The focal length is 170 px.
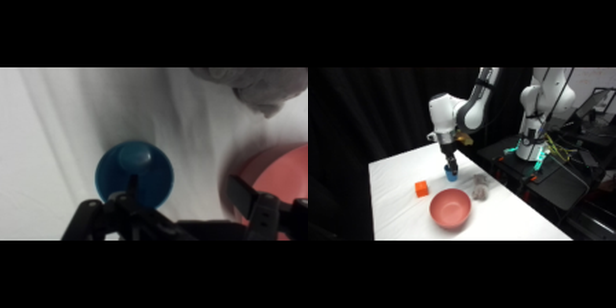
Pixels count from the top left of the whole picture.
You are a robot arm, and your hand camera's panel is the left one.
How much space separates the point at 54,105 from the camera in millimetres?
216

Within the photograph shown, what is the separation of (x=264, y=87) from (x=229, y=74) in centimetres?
4.3

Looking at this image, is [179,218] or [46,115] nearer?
[46,115]

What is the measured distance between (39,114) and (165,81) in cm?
17.1

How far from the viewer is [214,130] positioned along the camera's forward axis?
23.5cm

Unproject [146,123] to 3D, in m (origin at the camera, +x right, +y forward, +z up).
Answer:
(-0.011, 0.227, 0.045)

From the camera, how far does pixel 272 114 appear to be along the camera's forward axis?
0.208 meters

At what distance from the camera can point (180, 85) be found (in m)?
0.219

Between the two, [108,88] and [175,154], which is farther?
[175,154]

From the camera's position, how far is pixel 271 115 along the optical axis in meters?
0.210

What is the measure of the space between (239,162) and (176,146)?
0.100 m

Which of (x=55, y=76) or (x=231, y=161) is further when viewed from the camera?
(x=231, y=161)

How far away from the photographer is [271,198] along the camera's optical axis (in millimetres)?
104

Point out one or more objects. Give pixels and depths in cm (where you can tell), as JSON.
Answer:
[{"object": "pink bowl", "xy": [271, 180], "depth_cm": 25.6}, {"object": "blue cup", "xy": [134, 173]}]

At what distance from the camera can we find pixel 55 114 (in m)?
0.218

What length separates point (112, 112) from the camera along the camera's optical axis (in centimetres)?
22.1

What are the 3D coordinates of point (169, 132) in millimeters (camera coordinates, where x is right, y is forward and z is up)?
(21, 232, 33)

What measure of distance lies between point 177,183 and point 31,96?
229 millimetres
